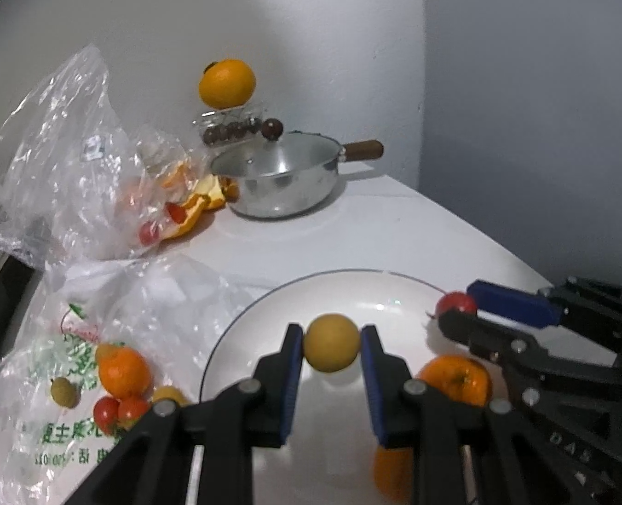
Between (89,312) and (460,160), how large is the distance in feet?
1.870

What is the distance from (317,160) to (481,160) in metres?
0.288

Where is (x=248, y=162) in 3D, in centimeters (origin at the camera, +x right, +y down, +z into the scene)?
(-8.1, -11.6, 34.4)

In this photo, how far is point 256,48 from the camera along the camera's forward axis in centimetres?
45.3

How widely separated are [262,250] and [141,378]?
17.0 centimetres

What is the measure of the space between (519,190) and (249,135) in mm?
456

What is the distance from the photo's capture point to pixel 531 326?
115mm

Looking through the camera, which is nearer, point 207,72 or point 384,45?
point 207,72

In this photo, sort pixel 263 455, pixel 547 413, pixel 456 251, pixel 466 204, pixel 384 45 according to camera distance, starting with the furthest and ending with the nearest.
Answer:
pixel 384 45 > pixel 466 204 > pixel 456 251 > pixel 263 455 > pixel 547 413

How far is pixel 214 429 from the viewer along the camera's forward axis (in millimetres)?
57

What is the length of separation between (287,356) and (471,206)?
49.0cm

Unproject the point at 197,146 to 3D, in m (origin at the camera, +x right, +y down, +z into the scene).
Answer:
(-0.191, -0.176, 0.418)

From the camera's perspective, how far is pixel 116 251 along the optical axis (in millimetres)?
255

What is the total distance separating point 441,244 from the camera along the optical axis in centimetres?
26.6

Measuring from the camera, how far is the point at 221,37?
0.411 m

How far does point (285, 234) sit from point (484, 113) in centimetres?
37.3

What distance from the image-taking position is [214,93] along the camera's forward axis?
37.6cm

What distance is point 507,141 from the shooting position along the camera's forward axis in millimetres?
339

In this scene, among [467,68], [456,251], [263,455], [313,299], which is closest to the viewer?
[263,455]

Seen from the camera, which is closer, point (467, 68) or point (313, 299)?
point (313, 299)

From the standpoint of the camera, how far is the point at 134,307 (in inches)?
7.90

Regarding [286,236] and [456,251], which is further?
[286,236]

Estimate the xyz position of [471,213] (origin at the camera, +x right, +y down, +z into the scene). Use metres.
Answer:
(0.300, -0.077, 0.465)
